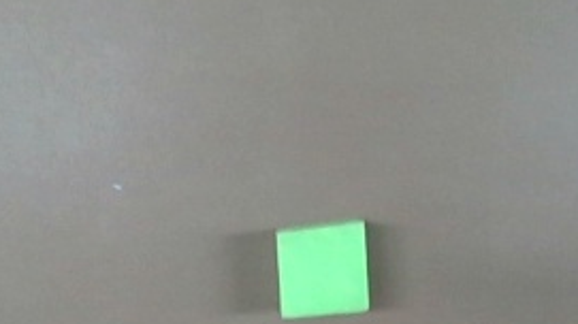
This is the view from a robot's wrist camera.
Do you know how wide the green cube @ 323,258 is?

Just about 5.7 centimetres.

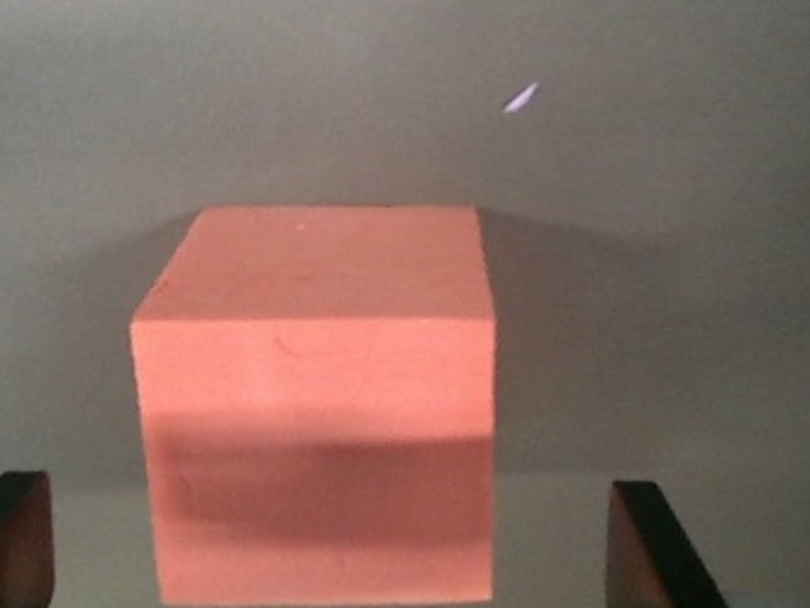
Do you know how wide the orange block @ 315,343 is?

Just about 5.9 centimetres.

